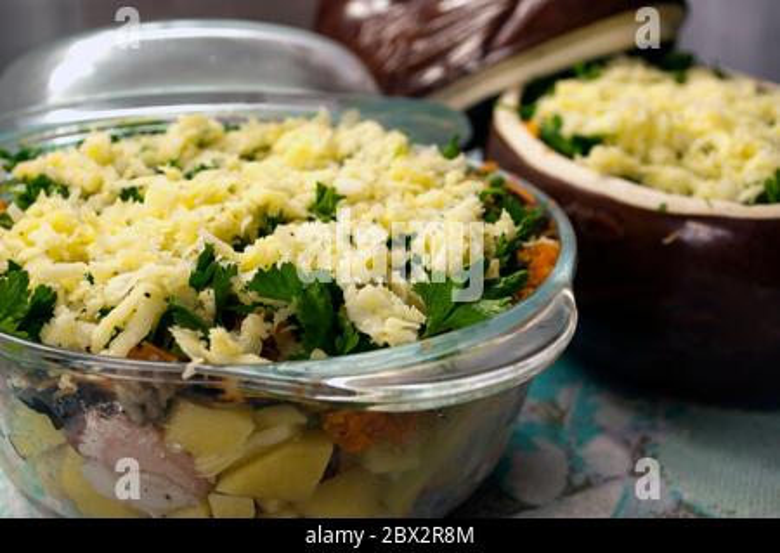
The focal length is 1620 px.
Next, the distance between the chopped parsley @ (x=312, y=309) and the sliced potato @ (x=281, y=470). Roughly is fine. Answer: 0.05 m
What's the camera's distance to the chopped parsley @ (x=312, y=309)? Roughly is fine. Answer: 0.54 m
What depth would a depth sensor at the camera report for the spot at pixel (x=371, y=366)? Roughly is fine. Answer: 0.53 m
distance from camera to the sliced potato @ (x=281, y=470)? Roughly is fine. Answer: 0.54 m
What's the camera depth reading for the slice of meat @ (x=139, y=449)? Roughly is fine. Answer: 0.54 m
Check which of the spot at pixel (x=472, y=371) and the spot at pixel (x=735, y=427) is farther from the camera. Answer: the spot at pixel (x=735, y=427)
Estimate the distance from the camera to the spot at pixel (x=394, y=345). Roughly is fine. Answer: 0.54 m
